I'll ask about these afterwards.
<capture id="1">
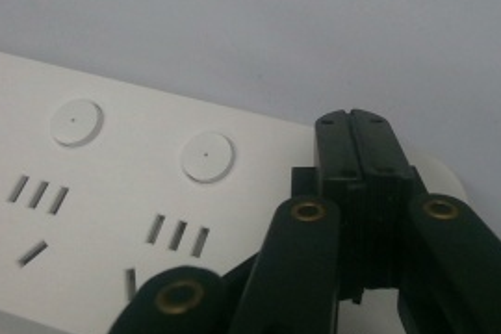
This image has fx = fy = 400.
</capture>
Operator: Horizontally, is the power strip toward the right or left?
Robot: Left.
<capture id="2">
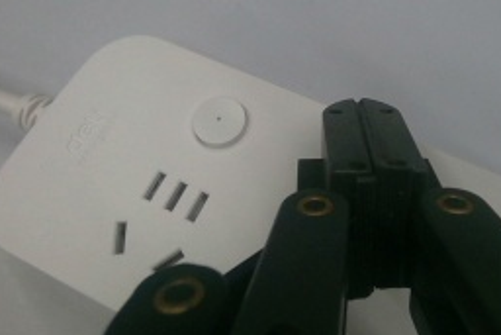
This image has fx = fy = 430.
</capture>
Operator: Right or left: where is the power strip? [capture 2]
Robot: Left.
